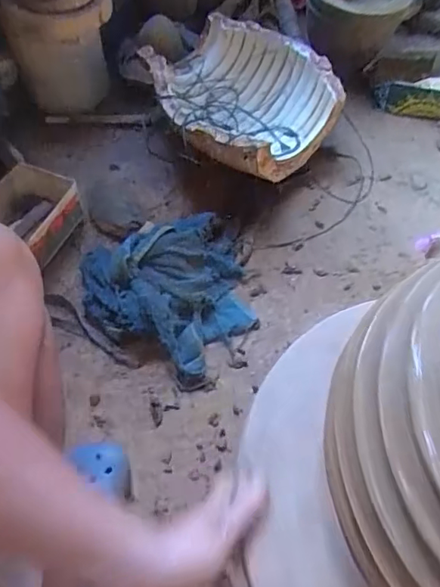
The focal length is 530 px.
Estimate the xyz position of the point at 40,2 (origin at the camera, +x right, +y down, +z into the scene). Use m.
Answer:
(-0.342, -0.552, 0.950)

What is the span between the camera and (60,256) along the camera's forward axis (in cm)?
93.1

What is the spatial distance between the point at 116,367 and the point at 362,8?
0.831 meters

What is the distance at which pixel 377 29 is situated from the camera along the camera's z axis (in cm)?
102.8

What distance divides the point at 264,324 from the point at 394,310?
0.533 meters

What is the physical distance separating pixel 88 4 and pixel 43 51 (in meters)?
0.125

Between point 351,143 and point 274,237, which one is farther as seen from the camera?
point 351,143

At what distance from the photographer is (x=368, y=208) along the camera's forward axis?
0.995m

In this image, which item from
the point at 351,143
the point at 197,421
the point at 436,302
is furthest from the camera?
the point at 351,143

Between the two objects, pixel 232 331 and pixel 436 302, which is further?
pixel 232 331

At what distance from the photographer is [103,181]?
102.3cm

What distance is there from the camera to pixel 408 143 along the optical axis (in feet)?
3.488

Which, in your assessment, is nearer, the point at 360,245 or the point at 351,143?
the point at 360,245

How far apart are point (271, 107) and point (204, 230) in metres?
0.332

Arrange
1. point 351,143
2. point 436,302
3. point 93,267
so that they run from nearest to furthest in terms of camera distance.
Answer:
point 436,302 → point 93,267 → point 351,143

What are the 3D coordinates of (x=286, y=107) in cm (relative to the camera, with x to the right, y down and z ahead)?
(13.4, -37.1, 102.4)

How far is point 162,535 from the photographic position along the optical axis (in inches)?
16.56

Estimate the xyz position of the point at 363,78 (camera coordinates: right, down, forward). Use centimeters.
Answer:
(30.2, -45.3, 107.5)

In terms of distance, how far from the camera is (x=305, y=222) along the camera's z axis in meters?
0.962

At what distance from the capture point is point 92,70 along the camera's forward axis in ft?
3.258

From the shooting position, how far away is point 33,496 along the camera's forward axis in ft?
1.301

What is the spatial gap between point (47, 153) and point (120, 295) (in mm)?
399

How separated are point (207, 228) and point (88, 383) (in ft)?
1.039
